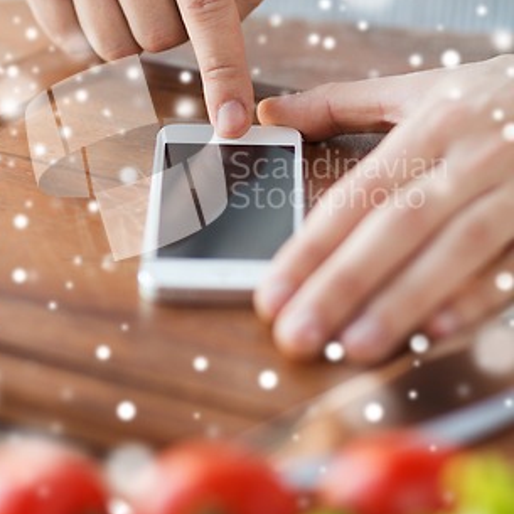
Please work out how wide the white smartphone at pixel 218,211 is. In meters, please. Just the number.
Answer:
0.064
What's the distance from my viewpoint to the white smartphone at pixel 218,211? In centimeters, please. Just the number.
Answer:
67.4
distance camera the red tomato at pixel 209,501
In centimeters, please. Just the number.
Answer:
54.1
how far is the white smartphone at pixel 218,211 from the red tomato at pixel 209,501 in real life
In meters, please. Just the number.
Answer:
0.164
